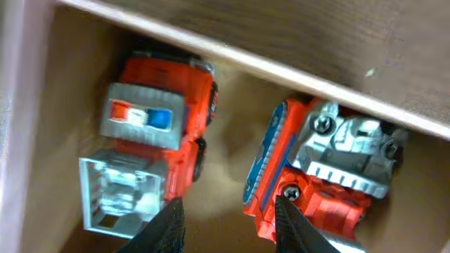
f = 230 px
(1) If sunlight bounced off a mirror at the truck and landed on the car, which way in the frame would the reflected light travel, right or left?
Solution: Right.
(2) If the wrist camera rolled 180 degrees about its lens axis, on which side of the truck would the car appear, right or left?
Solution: Left.
